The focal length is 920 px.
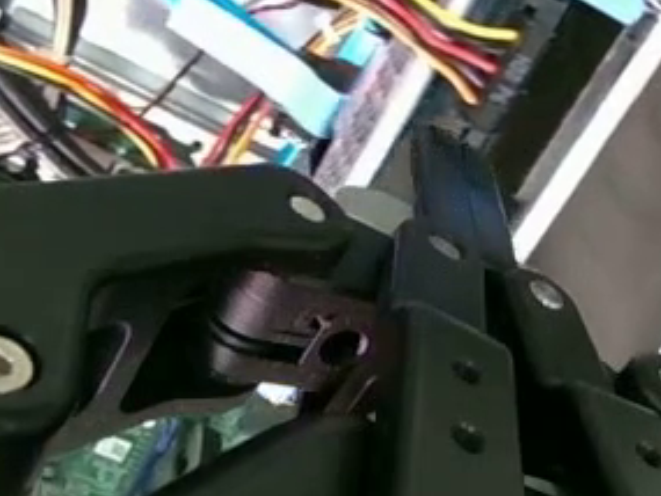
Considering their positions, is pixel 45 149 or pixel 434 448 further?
pixel 45 149

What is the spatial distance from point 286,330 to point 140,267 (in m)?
0.026

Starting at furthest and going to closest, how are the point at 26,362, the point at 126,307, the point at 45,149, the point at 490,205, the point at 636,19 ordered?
the point at 45,149 > the point at 636,19 > the point at 490,205 > the point at 126,307 > the point at 26,362

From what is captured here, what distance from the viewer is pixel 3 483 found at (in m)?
0.071

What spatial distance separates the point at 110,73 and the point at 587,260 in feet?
0.612

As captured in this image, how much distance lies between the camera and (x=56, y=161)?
0.274m

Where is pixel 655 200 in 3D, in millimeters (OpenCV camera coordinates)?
(101, -15, 282)

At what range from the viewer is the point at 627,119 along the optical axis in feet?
1.055

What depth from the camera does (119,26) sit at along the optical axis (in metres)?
0.338

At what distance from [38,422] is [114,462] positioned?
1.142 ft

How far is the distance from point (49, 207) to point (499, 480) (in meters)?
0.050

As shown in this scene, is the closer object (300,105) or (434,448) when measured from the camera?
(434,448)

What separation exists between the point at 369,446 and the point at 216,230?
3.0cm

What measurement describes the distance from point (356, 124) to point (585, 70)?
0.063 metres

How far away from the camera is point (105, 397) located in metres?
0.100

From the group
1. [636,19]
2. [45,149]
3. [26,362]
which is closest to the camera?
[26,362]

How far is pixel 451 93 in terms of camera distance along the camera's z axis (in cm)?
19.5

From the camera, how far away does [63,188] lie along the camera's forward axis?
0.310ft

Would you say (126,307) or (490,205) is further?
(490,205)

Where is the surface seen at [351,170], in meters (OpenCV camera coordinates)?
(0.005, -0.018, 0.211)

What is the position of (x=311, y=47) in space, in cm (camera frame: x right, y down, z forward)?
(-0.5, -6.0, 27.6)

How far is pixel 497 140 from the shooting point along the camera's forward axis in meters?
0.196

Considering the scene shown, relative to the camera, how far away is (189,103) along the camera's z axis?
350 millimetres
